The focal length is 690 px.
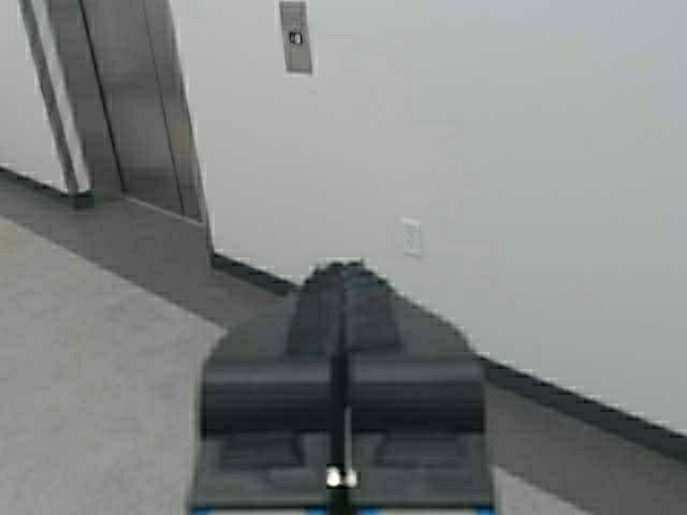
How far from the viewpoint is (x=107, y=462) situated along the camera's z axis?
5.899ft

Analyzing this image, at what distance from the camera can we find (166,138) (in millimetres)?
3194

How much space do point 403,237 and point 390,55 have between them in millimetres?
529

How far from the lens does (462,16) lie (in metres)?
1.67

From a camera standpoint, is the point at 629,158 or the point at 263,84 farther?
the point at 263,84

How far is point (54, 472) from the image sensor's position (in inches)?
69.86

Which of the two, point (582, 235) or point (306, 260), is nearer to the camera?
point (582, 235)

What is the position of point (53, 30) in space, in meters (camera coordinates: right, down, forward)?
(-1.481, -0.976, 3.208)

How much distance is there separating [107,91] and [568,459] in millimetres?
2758

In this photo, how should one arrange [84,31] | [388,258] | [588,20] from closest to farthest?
[588,20]
[388,258]
[84,31]

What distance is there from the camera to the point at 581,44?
4.928 ft

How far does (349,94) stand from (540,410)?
3.402ft

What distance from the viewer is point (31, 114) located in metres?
3.47

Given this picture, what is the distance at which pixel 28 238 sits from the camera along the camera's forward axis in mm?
3200

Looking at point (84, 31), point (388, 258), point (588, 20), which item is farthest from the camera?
point (84, 31)

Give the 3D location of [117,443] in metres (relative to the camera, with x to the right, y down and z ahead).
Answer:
(-0.686, 0.547, 1.862)

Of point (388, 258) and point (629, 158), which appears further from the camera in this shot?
point (388, 258)

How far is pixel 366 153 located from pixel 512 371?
75.2 centimetres

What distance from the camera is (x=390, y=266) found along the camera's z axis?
213.3 centimetres

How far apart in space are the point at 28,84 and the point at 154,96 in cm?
74.3

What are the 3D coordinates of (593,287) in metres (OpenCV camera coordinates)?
(0.536, 0.113, 1.693)

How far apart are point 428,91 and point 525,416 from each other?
0.91 meters

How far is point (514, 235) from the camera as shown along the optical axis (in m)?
1.79
